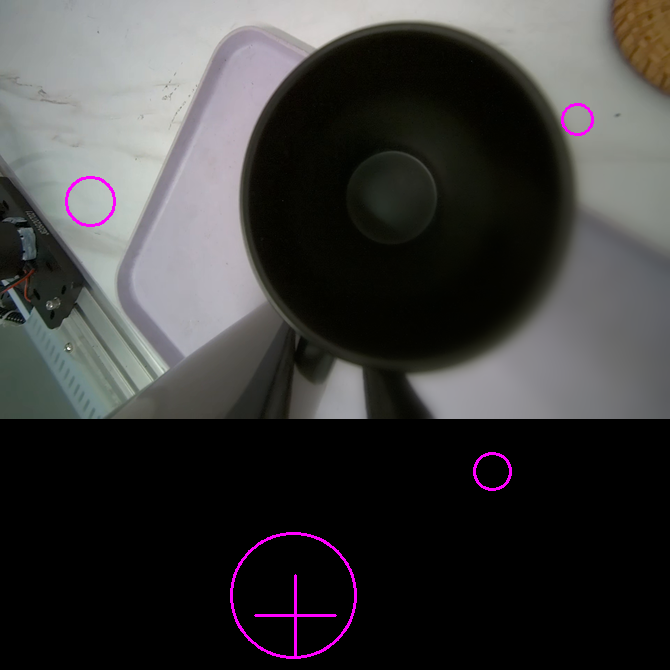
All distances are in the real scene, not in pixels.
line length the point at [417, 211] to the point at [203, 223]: 18 cm
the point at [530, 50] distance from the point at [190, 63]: 26 cm
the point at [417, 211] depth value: 14 cm
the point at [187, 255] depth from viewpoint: 21 cm
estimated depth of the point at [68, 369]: 27 cm
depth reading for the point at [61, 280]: 26 cm
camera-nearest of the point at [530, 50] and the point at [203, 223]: the point at [530, 50]
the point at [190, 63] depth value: 22 cm
